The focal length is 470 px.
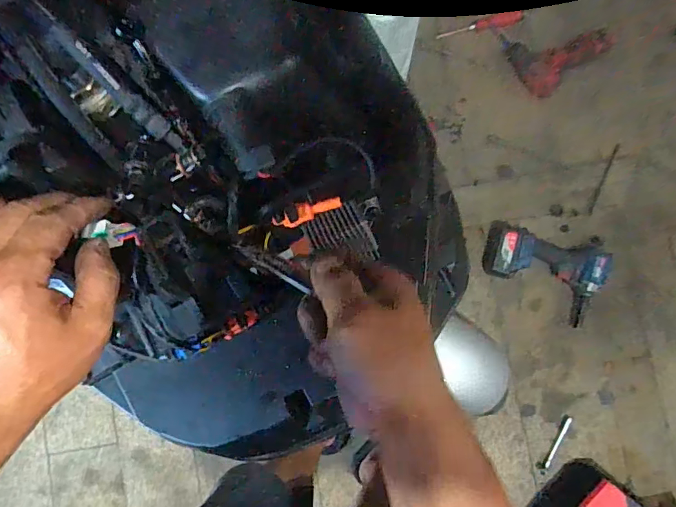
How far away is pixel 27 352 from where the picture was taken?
0.237m

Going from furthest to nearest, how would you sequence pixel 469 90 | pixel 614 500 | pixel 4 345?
pixel 469 90, pixel 614 500, pixel 4 345

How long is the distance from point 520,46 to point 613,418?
84.6 centimetres

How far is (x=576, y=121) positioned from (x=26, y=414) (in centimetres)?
113.6

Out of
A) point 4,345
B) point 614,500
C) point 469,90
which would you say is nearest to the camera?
point 4,345

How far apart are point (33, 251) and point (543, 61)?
1109 millimetres

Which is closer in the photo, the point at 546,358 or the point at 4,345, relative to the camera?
the point at 4,345

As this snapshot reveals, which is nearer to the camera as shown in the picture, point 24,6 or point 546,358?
point 24,6

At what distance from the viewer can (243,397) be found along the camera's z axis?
392 millimetres

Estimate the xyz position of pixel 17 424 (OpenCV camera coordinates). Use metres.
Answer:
(-0.163, 0.087, 0.239)

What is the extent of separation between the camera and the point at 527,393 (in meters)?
1.042

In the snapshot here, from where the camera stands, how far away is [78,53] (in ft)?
0.833

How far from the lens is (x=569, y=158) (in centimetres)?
105.3

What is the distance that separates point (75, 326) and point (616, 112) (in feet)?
3.720

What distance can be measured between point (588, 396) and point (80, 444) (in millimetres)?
1217

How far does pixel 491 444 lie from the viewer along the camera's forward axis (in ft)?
3.515

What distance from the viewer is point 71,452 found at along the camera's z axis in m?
1.185

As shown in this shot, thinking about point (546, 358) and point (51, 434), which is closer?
point (546, 358)

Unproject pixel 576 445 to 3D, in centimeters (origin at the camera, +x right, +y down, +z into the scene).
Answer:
(52.0, 41.9, 103.0)

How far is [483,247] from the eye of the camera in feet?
3.578

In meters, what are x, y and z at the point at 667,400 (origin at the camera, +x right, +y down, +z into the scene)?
(0.700, 0.313, 1.003)

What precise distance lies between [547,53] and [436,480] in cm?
107.2

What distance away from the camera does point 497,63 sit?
1.080 metres
